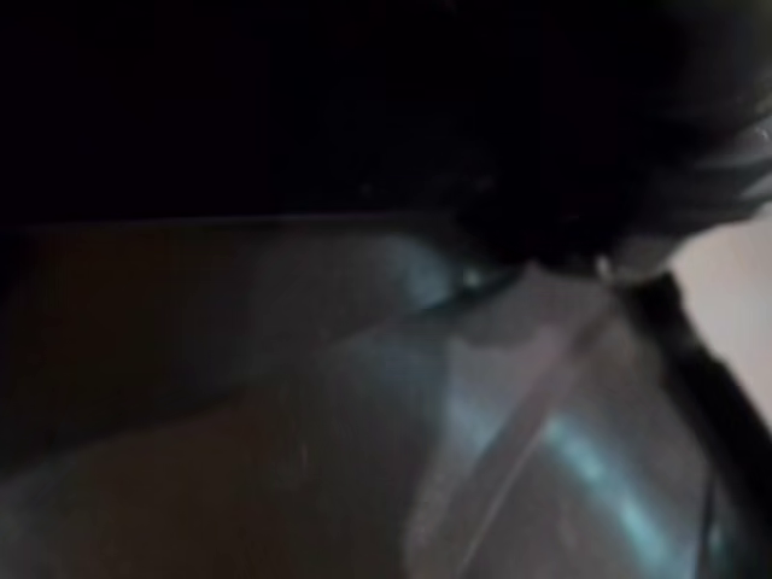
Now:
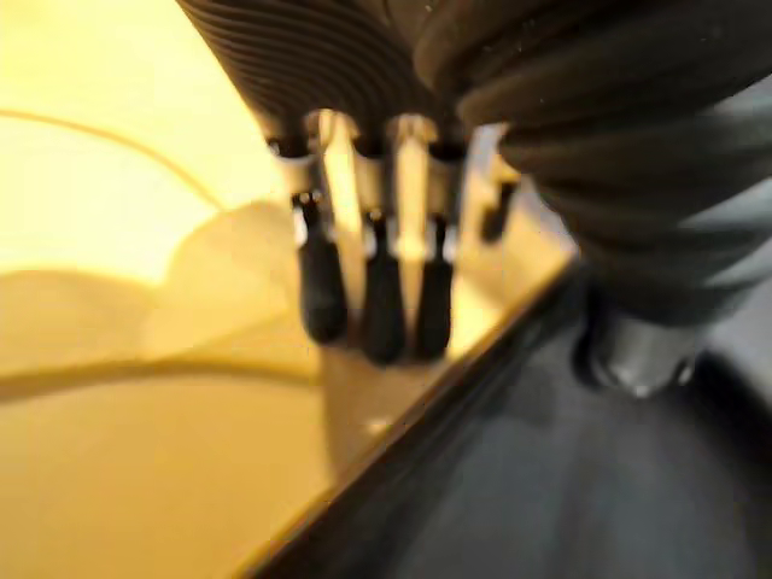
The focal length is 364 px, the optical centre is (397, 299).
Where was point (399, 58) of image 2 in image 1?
moved
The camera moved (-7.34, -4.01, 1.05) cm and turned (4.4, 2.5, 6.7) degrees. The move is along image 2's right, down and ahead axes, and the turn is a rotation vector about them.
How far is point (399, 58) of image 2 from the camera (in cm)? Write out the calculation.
Same point in image 1: it moved, so can't triangulate
Depth ≈ 7.0 cm
